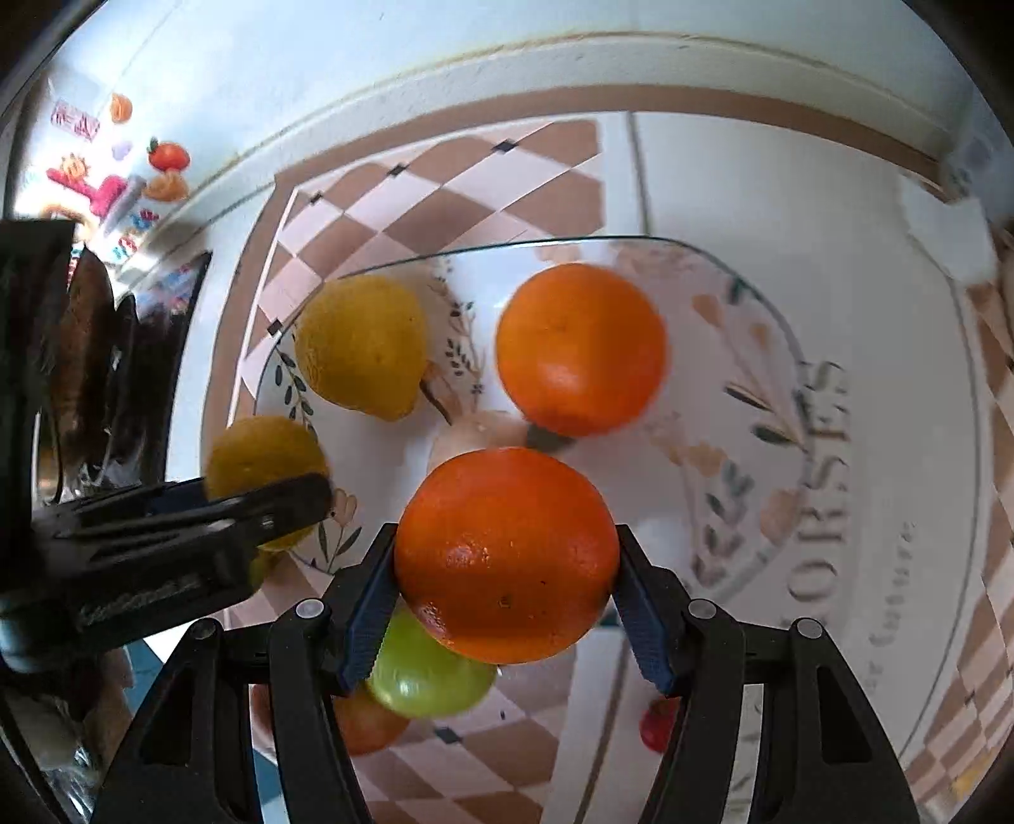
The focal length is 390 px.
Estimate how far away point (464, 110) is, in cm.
22.6
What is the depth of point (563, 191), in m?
0.19
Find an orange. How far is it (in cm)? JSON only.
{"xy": [580, 349], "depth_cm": 12.1}
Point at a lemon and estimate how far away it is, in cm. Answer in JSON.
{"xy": [360, 345], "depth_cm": 14.5}
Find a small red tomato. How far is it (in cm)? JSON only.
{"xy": [656, 725], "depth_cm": 12.4}
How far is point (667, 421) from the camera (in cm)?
15.7
